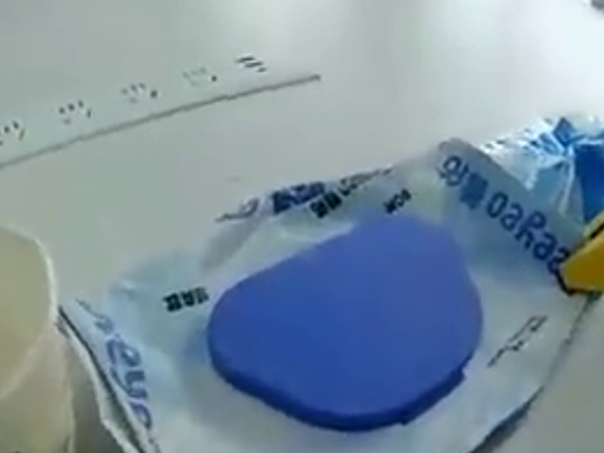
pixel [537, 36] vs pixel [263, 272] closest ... pixel [263, 272]
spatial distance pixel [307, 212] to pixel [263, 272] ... 4 centimeters
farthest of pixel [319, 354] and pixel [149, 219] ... pixel [149, 219]
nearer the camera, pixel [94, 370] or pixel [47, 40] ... pixel [94, 370]
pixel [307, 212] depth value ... 21 centimeters
